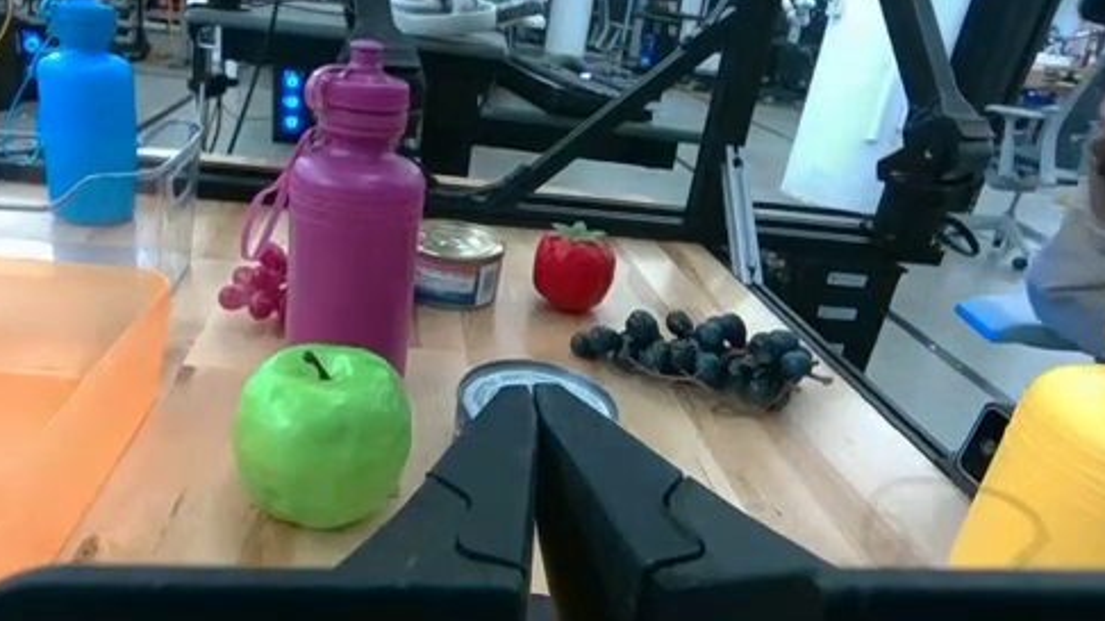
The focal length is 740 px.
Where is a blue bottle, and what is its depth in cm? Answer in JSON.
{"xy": [82, 73], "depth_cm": 49.3}
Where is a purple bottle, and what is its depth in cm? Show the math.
Location: (355, 185)
Edges: (289, 207), (421, 207)
Apparent span = 421 − 289 = 132 px
Physical span ≈ 7.1 cm
Distance from the camera = focal length × physical span / apparent span = 740 × 7.1 / 132 = 39.8 cm
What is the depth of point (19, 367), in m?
0.413
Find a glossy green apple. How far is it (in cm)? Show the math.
Location: (319, 433)
Edges: (322, 346), (322, 526)
Apparent span = 526 − 346 = 180 px
Physical span ≈ 7.8 cm
Distance from the camera = focal length × physical span / apparent span = 740 × 7.8 / 180 = 32.1 cm
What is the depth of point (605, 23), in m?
4.283
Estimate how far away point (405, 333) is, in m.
0.442
